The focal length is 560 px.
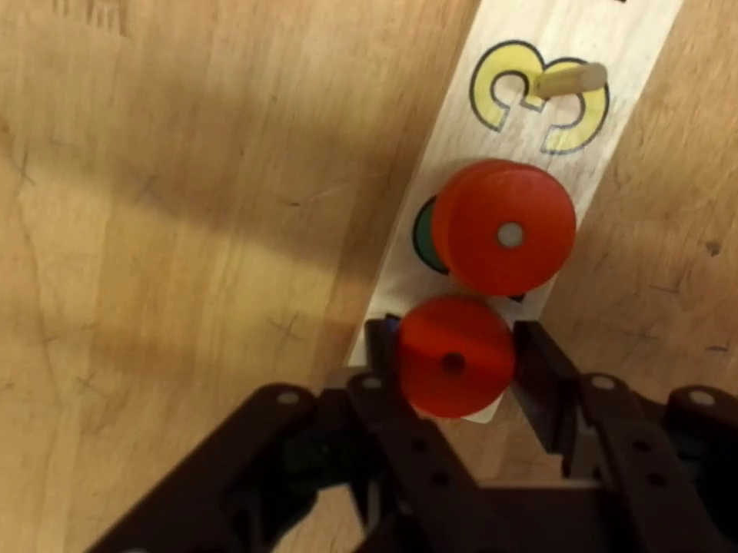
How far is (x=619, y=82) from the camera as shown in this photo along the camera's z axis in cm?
16.5

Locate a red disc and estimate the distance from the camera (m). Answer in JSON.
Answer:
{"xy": [477, 360], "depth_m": 0.162}

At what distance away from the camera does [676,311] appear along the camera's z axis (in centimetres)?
19.7

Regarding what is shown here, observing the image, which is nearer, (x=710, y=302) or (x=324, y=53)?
(x=324, y=53)

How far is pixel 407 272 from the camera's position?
183mm

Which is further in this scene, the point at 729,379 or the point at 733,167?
the point at 729,379

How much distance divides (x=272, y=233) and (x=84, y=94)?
0.070 m

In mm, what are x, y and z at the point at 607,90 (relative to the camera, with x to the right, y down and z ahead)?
(69, -54, 165)

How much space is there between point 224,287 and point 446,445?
0.112m

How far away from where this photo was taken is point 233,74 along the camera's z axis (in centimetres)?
17.0

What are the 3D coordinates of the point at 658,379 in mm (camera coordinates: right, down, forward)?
(103, 37, 203)

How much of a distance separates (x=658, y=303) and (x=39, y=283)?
8.21 inches

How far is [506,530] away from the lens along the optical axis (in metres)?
0.078

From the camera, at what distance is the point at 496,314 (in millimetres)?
168

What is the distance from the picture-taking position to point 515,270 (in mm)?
156

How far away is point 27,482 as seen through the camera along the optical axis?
204mm

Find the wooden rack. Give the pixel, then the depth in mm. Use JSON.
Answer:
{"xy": [458, 145], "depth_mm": 170}

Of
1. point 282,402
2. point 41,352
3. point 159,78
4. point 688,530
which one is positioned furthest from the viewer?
point 41,352
